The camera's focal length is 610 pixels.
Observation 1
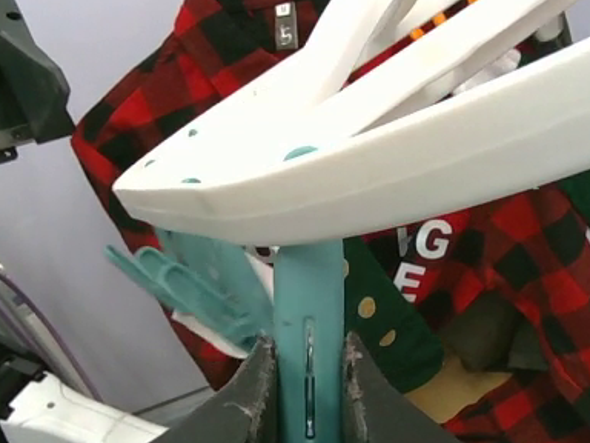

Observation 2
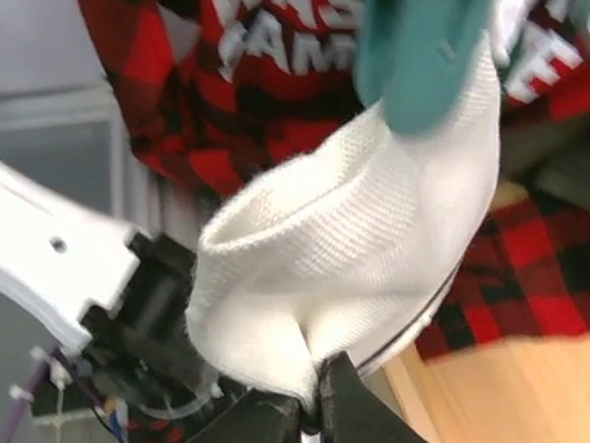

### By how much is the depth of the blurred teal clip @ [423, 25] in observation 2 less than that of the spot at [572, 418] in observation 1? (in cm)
44.8 centimeters.

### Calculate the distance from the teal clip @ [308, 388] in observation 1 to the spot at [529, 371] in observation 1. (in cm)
57.0 centimeters.

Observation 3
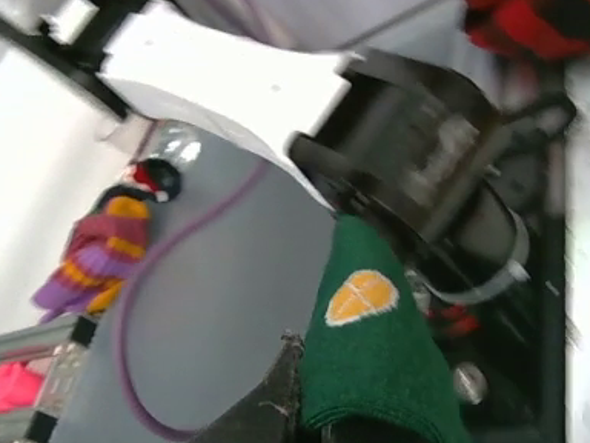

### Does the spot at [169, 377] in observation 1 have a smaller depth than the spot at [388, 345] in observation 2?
Nope.

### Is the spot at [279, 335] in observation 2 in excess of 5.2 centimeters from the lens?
Yep.

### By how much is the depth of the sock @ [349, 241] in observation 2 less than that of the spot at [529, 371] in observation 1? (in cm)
51.7 centimeters.

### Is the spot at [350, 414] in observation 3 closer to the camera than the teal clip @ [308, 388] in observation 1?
Yep.

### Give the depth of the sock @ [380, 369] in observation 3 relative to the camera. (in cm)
9.4 centimeters.

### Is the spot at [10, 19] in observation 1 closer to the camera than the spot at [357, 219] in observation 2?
Nope.

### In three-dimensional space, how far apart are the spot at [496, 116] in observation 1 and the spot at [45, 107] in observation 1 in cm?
26.5 centimeters.

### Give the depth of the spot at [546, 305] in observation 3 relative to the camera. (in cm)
31.2 centimeters.

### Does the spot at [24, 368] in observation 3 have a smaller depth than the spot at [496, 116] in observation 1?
Nope.

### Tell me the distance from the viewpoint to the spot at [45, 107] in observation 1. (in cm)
30.4 centimeters.

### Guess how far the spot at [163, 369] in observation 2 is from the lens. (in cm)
30.7 centimeters.

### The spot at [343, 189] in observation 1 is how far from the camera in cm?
10.5 centimeters.

